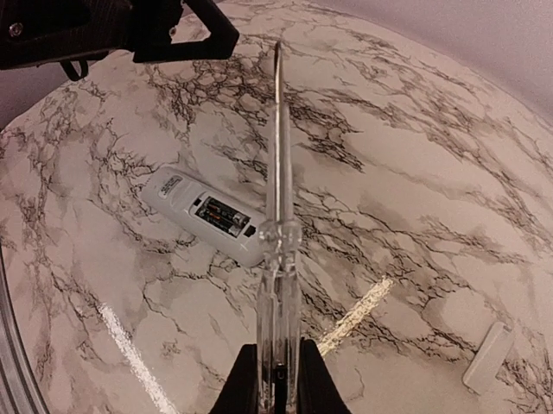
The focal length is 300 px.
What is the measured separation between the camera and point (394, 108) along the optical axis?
13.05 inches

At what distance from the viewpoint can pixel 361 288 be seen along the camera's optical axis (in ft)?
0.728

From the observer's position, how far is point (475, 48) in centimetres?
37.1

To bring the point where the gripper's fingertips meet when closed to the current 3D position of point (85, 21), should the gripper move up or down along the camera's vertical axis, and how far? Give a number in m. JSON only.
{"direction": "up", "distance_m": 0.113}

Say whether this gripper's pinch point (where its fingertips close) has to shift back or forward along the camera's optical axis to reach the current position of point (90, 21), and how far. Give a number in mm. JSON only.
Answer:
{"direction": "back", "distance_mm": 21}

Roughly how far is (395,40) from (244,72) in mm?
275

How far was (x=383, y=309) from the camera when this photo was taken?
0.211m

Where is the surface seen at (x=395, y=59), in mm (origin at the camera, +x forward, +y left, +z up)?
(394, -193, 224)

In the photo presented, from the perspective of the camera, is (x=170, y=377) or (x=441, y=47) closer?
(x=170, y=377)

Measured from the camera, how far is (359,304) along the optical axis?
215 mm

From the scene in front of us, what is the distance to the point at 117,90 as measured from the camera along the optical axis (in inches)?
16.29

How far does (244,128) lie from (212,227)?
13.9 cm

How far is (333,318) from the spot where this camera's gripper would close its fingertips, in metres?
0.131

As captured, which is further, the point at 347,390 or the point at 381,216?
the point at 381,216

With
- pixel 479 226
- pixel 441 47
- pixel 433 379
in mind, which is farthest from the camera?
pixel 441 47

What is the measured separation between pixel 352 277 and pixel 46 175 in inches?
15.60

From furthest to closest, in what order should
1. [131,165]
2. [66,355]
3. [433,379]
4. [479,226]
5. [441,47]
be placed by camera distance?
[441,47] > [131,165] > [479,226] > [66,355] > [433,379]

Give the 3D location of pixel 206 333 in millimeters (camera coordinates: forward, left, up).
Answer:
(213, 49, -99)

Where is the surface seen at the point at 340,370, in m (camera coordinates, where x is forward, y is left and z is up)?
(0.190, -0.052, -0.120)

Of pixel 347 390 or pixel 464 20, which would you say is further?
pixel 464 20

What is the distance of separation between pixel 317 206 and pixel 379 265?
76mm

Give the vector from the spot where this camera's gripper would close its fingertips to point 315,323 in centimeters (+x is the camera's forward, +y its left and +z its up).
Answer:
(11.7, -3.2, -3.8)

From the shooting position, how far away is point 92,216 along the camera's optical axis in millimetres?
281

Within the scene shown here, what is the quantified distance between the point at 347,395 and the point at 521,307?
6.95 inches

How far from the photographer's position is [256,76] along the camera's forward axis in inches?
15.21

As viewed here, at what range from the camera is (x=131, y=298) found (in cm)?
23.1

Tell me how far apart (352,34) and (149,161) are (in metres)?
0.393
